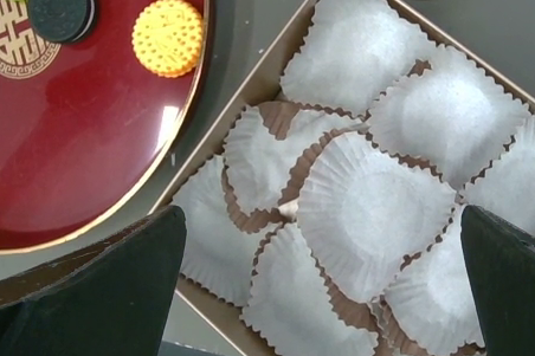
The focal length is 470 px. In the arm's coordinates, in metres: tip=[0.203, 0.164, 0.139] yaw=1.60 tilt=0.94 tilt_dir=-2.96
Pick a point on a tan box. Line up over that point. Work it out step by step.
Tan box: at (258, 89)
Going straight down, the gripper lands at: (364, 200)
Error right in the picture ≈ -0.055 m
Error up in the picture ≈ 0.060 m
Picture right, in the arm's axes = (cos(yaw), sin(yaw)) = (cos(1.60), sin(1.60)) = (-0.029, 1.000)
Picture up, in the arm's axes = (-sin(yaw), cos(yaw)) = (-1.000, -0.029)
Move = error right * picture right + error up * picture up = -0.055 * (-0.029, 1.000) + 0.060 * (-1.000, -0.029) = (-0.058, -0.057) m
Target = tip + move = (0.203, 0.164) + (-0.058, -0.057) = (0.145, 0.107) m
Length of the move = sqrt((-0.058)^2 + (-0.057)^2) = 0.081 m
Lined up before moving (within 0.02 m)? 0.081 >= 0.02, so no
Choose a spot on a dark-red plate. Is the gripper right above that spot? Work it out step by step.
Dark-red plate: at (69, 124)
Going straight down, the gripper lands at: (364, 200)
Error right in the picture ≈ -0.200 m
Error up in the picture ≈ 0.047 m
Picture right, in the arm's axes = (cos(yaw), sin(yaw)) = (cos(1.60), sin(1.60)) = (-0.029, 1.000)
Picture up, in the arm's axes = (-sin(yaw), cos(yaw)) = (-1.000, -0.029)
Move = error right * picture right + error up * picture up = -0.200 * (-0.029, 1.000) + 0.047 * (-1.000, -0.029) = (-0.041, -0.201) m
Target = tip + move = (0.203, 0.164) + (-0.041, -0.201) = (0.162, -0.037) m
Length of the move = sqrt((-0.041)^2 + (-0.201)^2) = 0.205 m
Lined up (within 0.02 m)? 0.205 >= 0.02, so no
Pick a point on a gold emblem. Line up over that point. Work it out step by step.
Gold emblem: at (14, 51)
Going straight down, the gripper lands at: (364, 200)
Error right in the picture ≈ -0.242 m
Error up in the picture ≈ 0.098 m
Picture right, in the arm's axes = (cos(yaw), sin(yaw)) = (cos(1.60), sin(1.60)) = (-0.029, 1.000)
Picture up, in the arm's axes = (-sin(yaw), cos(yaw)) = (-1.000, -0.029)
Move = error right * picture right + error up * picture up = -0.242 * (-0.029, 1.000) + 0.098 * (-1.000, -0.029) = (-0.091, -0.245) m
Target = tip + move = (0.203, 0.164) + (-0.091, -0.245) = (0.112, -0.081) m
Length of the move = sqrt((-0.091)^2 + (-0.245)^2) = 0.261 m
Lined up before moving (within 0.02 m)? 0.261 >= 0.02, so no
